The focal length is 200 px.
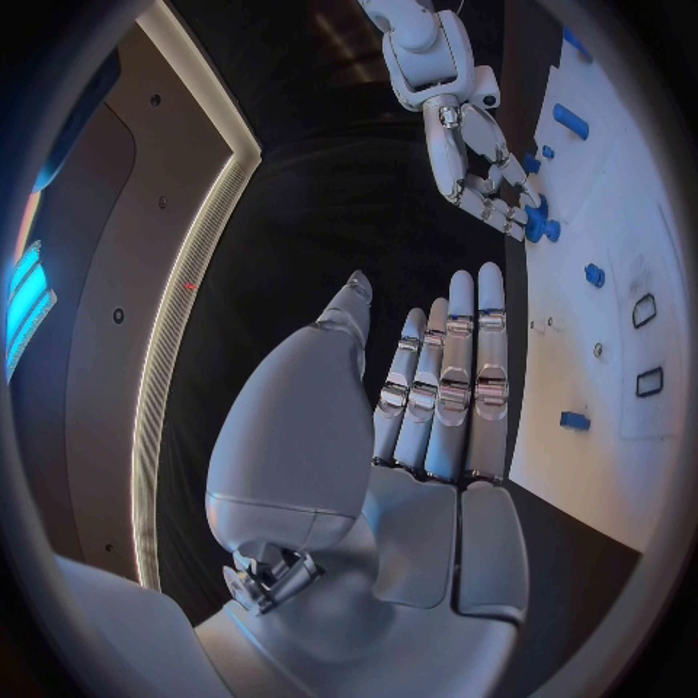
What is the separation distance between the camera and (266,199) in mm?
995

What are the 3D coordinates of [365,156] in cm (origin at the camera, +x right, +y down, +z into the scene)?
(6.6, -79.5, 82.6)

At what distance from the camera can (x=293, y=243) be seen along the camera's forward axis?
823mm

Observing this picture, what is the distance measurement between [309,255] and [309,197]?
1.050ft

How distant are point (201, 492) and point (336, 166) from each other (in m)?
1.491

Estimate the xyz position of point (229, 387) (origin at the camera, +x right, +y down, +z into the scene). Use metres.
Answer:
(-0.545, 0.133, 0.762)

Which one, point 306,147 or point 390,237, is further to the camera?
point 306,147

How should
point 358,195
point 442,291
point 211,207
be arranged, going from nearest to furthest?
point 442,291 → point 358,195 → point 211,207

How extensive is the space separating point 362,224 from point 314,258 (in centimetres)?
22.2

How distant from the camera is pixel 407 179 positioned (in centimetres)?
71.5

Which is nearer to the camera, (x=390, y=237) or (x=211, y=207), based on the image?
(x=390, y=237)

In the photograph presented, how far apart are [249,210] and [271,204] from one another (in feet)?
0.672

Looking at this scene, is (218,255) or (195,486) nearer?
(195,486)

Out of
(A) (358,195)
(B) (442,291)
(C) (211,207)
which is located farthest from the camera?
(C) (211,207)

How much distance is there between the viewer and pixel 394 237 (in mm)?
674

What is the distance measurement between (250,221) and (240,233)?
0.084 metres

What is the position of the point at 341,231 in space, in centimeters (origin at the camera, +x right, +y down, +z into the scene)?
(-4.9, -38.7, 75.3)

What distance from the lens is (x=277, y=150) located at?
1.155 m

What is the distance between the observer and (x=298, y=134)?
1072mm

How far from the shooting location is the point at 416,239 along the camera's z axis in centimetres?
64.5

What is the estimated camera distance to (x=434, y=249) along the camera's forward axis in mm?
618

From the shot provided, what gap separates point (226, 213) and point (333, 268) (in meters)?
1.029

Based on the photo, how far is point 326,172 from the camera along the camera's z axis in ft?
2.894
